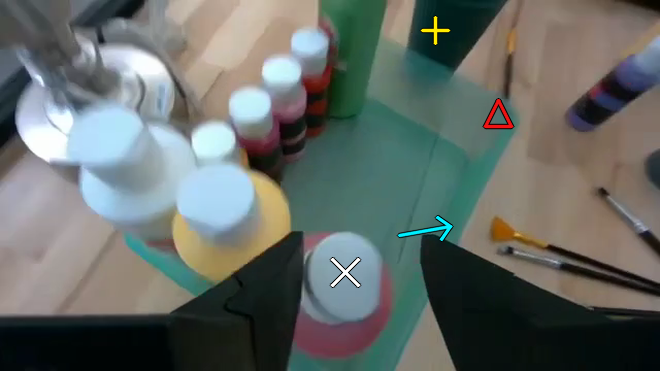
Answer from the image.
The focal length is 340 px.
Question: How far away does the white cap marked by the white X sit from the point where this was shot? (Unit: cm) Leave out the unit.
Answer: 10.4

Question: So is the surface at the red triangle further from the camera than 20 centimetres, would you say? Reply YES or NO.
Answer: YES.

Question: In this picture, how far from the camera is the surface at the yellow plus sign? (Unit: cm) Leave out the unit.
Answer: 29.1

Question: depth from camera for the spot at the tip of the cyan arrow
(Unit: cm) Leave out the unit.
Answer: 29.4

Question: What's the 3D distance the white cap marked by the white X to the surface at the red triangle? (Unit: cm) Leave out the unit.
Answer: 24.2

